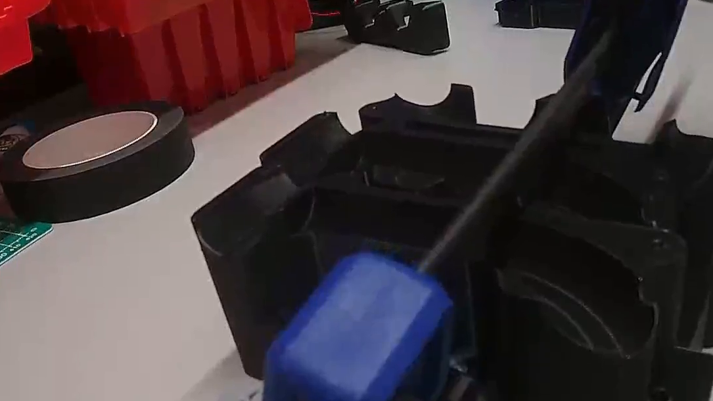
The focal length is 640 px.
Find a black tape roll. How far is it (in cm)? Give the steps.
Location: (91, 165)
Edges: (4, 190), (190, 137)
Size in pixels = √((190 − 4)² + (190 − 137)²) = 193 px
Actual size ≈ 10.3 cm
Depth = focal length × actual size ÷ size in pixels = 640 × 10.3 ÷ 193 = 34.2 cm
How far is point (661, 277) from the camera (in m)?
0.13
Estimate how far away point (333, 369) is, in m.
0.11
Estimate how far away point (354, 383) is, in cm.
10.4
